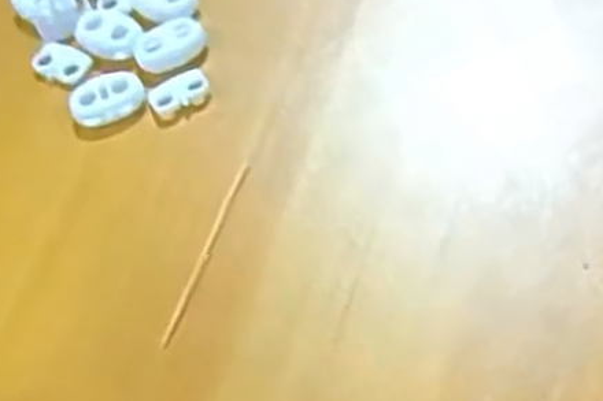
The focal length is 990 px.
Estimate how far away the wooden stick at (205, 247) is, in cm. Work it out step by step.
Opposite edges: (245, 163), (162, 348)
Physical size ≈ 5.7 cm
Apparent size = √((245 - 162)² + (348 - 163)²) = 203 px
Distance = focal length × physical size / apparent size = 990 × 5.7 / 203 = 27.8 cm
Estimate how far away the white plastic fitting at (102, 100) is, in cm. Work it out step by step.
Opposite edges: (68, 99), (146, 99)
Physical size ≈ 2.3 cm
Apparent size = 146 - 68 = 78 px
Distance = focal length × physical size / apparent size = 990 × 2.3 / 78 = 29.2 cm
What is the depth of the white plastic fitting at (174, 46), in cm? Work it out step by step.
Opposite edges: (135, 63), (205, 30)
Physical size ≈ 2.3 cm
Apparent size = √((205 - 135)² + (63 - 30)²) = 77 px
Distance = focal length × physical size / apparent size = 990 × 2.3 / 77 = 29.6 cm
